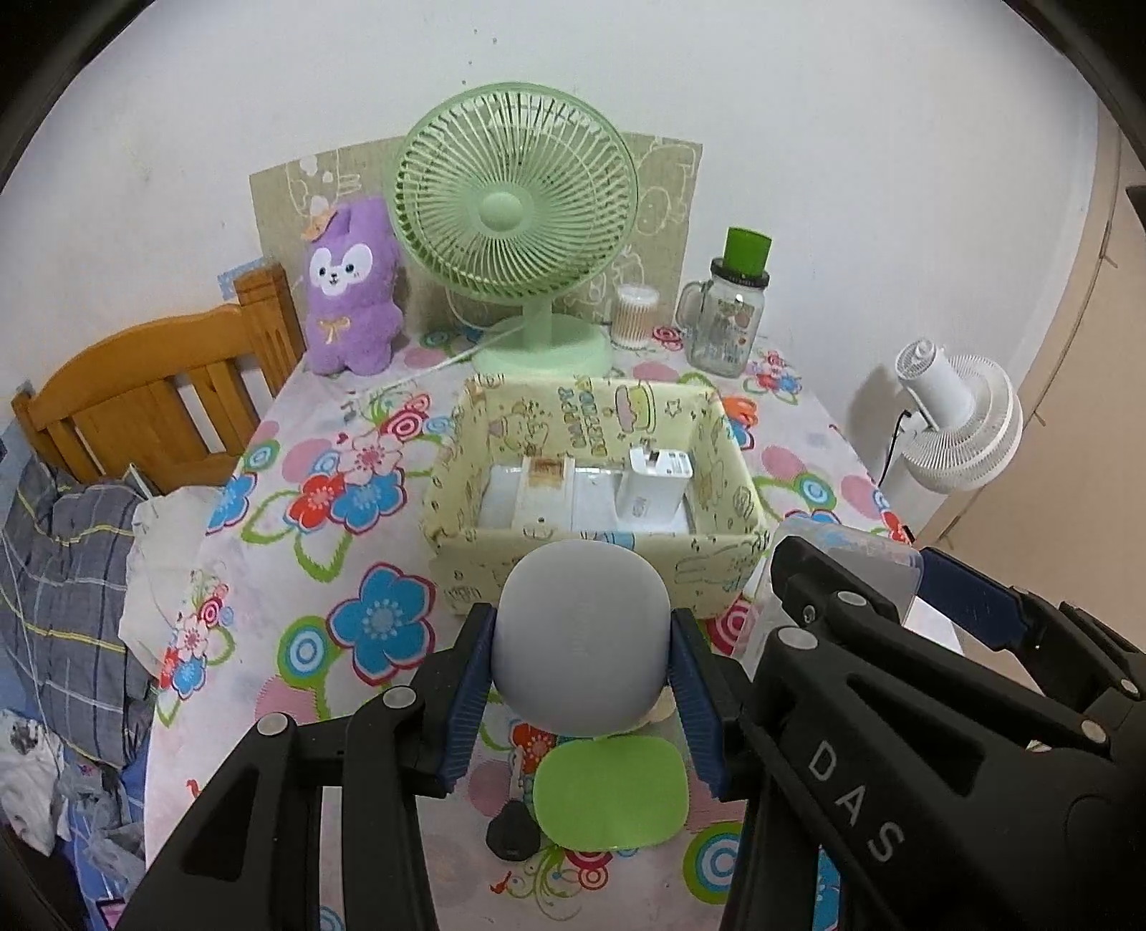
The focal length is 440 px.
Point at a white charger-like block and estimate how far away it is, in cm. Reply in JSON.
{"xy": [654, 480], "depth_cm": 31.7}
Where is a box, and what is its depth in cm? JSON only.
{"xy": [591, 422], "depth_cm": 35.0}
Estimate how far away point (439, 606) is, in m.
0.301
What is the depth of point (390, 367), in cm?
50.7
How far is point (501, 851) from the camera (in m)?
0.191
